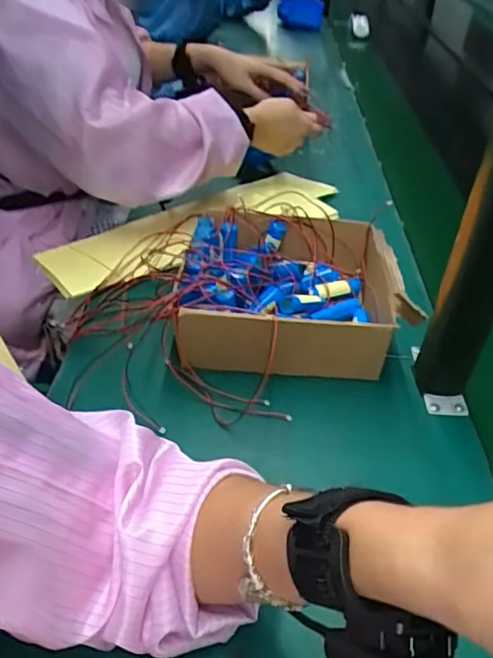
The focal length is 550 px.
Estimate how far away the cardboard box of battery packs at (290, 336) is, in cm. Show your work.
Endpoints: (179, 308), (417, 323)
Real size: about 25.1 cm
Apparent size = sqrt((417 - 179)^2 + (323 - 308)^2) = 238 px
Depth = focal length * real size / apparent size = 550 * 25.1 / 238 = 58.0 cm
